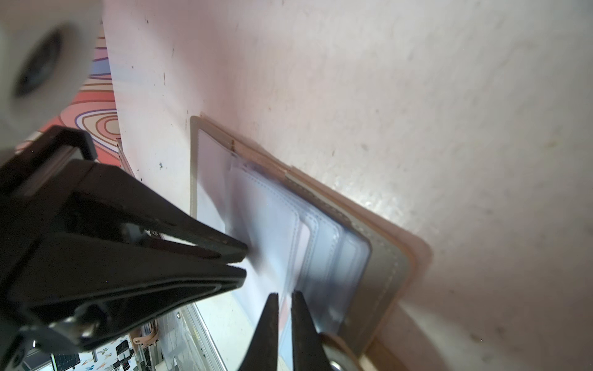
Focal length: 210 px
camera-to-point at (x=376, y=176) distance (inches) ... 2.7
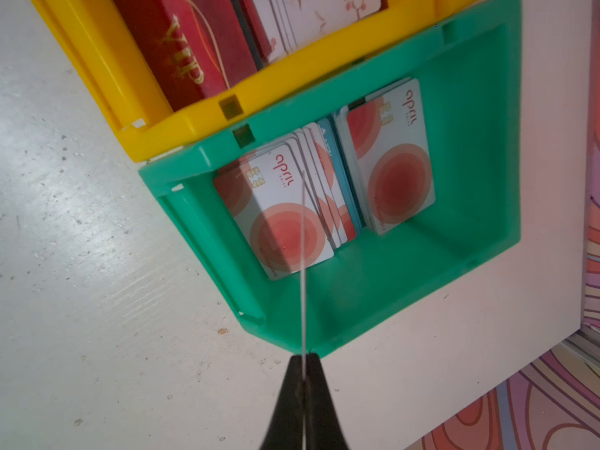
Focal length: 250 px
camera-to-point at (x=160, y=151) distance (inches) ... 4.4
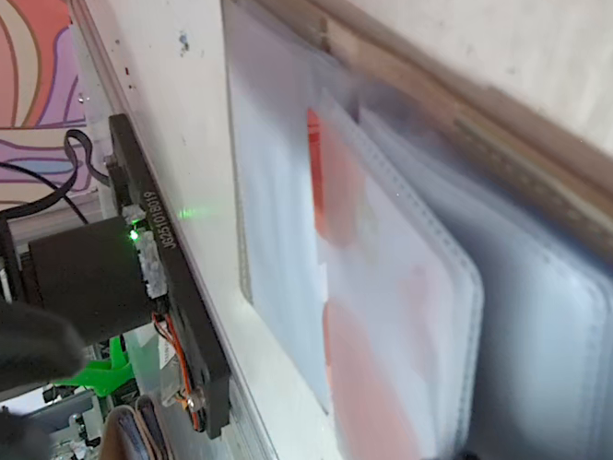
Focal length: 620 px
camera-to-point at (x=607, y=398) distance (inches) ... 2.8
